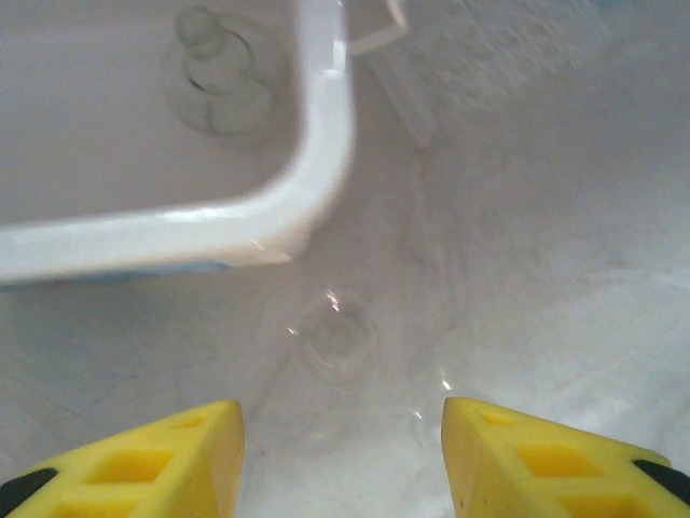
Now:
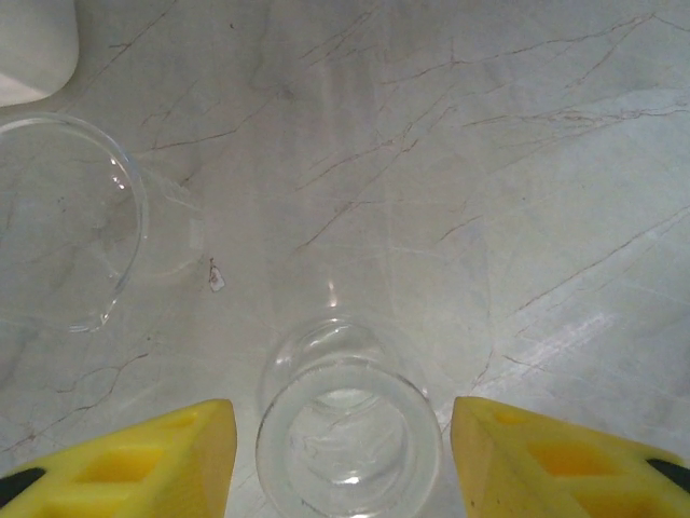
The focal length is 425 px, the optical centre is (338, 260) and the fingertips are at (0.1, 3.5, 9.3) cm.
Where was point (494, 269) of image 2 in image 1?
[538, 368]
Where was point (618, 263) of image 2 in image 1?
[612, 369]
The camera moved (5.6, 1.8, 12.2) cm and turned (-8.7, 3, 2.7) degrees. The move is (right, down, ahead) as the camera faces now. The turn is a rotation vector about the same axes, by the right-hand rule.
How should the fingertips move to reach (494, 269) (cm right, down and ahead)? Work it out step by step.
In image 1: (538, 368)
Lens distortion: small, but the point shifts too little to triangulate reliably
Depth by eye ≈ 15.6 cm
Right of the camera = (x - centre x) × depth / focal length = (494 - 338) × 15.6 / 425 = 5.7 cm
Down from the camera = (y - centre y) × depth / focal length = (269 - 260) × 15.6 / 425 = 0.3 cm
Offset = (right, down, depth) - fingertips = (5.7, 0.3, 15.6) - (0.1, 3.5, 9.3) = (5.6, -3.2, 6.3) cm
Would the fingertips close on that exact spot? no
